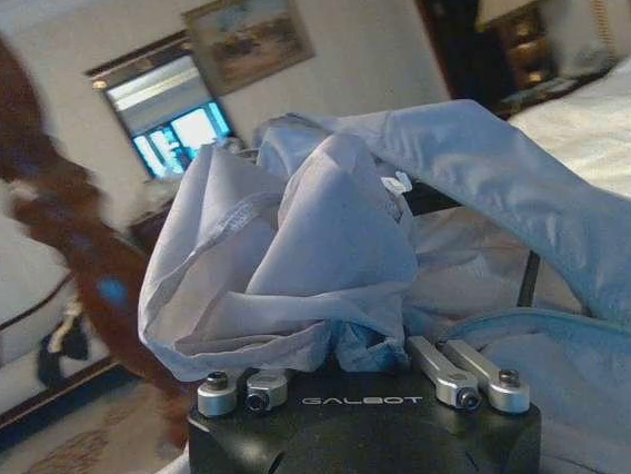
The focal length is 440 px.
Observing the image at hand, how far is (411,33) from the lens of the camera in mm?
3614

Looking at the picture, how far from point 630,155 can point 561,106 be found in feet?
1.807

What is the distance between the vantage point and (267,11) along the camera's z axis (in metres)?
3.283

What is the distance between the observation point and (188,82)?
3193 millimetres

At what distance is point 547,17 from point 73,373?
11.384ft

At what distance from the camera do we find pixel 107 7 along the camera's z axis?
3.011 m

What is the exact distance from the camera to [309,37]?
339.8 centimetres

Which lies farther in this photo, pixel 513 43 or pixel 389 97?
pixel 389 97

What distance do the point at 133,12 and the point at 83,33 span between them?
1.203ft

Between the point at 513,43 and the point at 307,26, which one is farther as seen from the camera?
the point at 307,26

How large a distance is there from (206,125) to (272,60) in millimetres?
717

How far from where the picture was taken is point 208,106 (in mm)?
3256

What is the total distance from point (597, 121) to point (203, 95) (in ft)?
8.658

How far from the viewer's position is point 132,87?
3099 millimetres

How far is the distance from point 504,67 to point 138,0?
2.725m

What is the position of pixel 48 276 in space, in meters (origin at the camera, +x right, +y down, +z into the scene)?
(-1.923, 0.284, 3.175)

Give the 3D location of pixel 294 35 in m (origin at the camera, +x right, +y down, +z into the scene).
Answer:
(-0.159, -1.559, 3.367)

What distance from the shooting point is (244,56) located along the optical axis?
10.801 ft

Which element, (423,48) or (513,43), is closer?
(513,43)

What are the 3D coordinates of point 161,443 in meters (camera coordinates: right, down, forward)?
(-0.712, 0.955, 2.038)

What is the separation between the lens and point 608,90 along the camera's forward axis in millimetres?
1472
